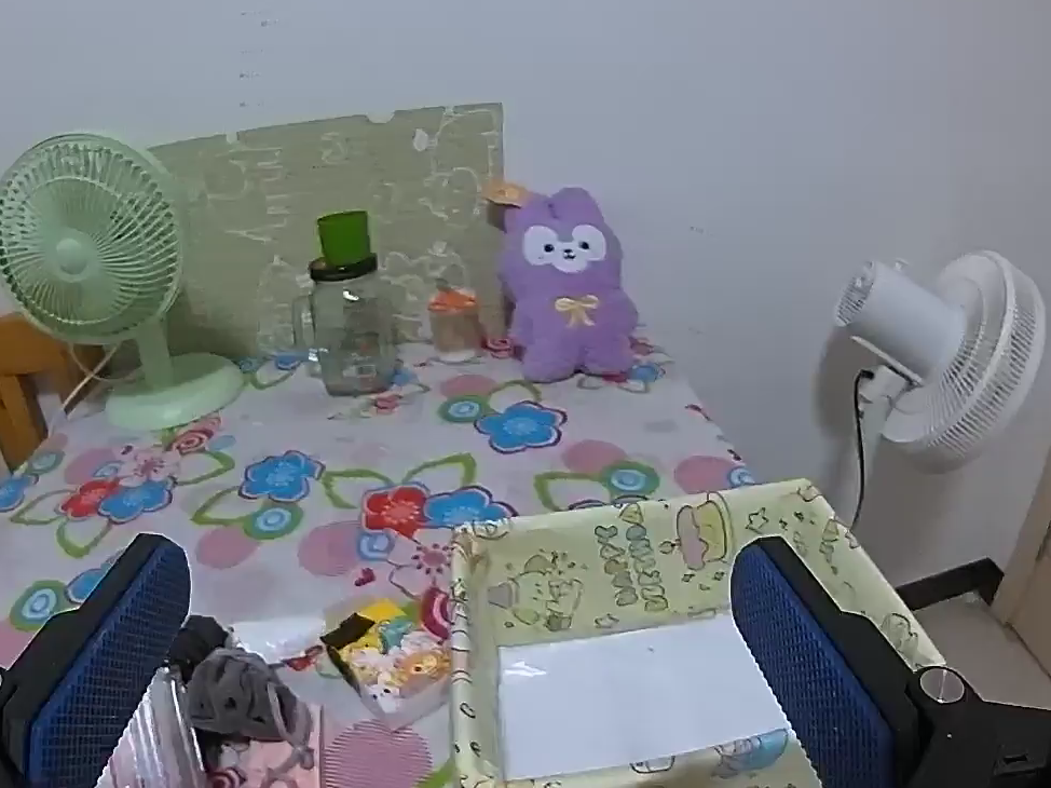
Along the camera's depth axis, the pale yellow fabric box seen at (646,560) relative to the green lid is closer.
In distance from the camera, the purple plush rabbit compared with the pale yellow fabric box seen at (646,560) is farther.
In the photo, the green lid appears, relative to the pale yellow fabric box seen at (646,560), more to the left.
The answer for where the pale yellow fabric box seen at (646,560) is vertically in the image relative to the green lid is down.
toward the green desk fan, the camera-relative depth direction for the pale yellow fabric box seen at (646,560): farther
